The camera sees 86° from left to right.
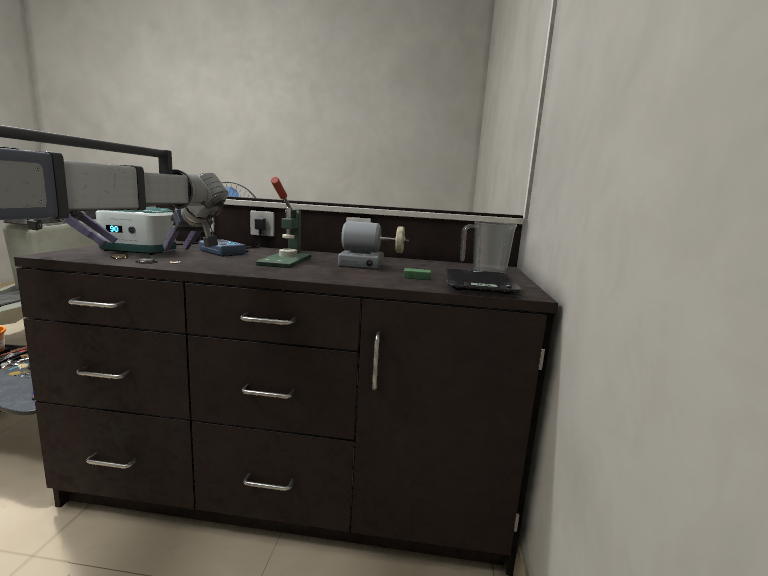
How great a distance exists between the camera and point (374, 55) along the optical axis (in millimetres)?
3063

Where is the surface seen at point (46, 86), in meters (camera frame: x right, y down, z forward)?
(-2.767, -1.652, 3.405)

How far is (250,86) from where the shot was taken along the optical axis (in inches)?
126.55

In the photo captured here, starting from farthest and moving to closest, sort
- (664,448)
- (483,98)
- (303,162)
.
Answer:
(303,162) > (483,98) > (664,448)

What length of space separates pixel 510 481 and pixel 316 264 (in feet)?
2.519

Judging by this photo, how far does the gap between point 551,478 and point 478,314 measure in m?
0.384

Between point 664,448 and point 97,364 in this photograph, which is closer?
point 664,448

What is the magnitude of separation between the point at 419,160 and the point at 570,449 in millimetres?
2709

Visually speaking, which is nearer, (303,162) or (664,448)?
(664,448)

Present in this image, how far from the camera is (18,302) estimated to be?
218.6 centimetres

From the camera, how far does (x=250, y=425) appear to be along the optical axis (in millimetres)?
1079

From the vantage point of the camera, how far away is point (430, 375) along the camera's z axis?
99.1 cm

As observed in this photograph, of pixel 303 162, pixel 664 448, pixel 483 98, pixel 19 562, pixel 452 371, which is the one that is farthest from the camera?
pixel 303 162

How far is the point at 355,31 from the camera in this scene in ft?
9.985

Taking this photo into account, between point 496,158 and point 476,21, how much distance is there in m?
1.446

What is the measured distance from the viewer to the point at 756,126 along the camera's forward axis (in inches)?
15.77

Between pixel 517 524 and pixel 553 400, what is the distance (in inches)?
14.38

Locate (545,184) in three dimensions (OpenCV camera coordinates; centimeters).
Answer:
(44.8, -28.7, 115.1)

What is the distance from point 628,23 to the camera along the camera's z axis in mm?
706

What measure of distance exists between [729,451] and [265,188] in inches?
133.16

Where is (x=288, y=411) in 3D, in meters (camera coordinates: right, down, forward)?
(-0.243, 0.314, 1.057)

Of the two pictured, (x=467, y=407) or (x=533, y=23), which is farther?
(x=533, y=23)

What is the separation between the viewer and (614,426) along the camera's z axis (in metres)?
0.635
